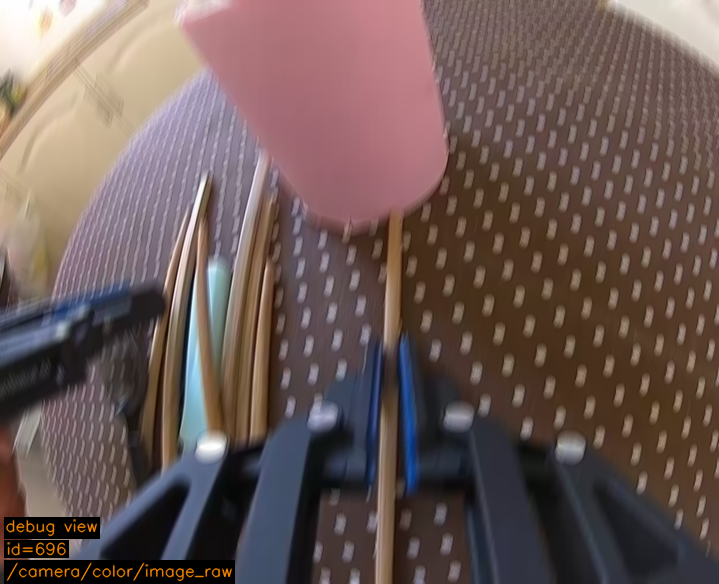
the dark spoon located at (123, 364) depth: 0.156m
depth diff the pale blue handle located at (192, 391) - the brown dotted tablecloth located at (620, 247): 0.024m
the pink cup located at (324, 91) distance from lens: 0.089m
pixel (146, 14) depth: 0.640m
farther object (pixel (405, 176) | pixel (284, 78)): pixel (405, 176)
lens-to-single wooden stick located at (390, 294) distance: 0.140m
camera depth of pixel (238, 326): 0.153m
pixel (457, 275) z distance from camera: 0.139m
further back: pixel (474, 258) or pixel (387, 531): pixel (474, 258)
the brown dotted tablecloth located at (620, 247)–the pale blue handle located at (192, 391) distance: 0.194m
